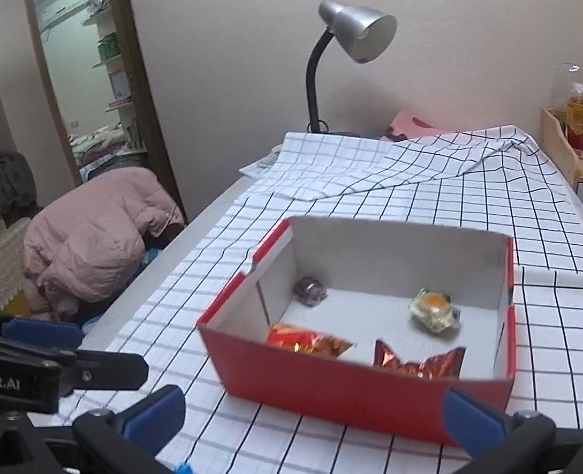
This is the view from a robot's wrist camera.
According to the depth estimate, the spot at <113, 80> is 3.04 meters from the camera.
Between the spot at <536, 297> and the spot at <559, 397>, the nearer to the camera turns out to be the spot at <559, 397>.
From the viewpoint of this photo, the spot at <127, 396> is 0.43 meters away.
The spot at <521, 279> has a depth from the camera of 0.48 meters.
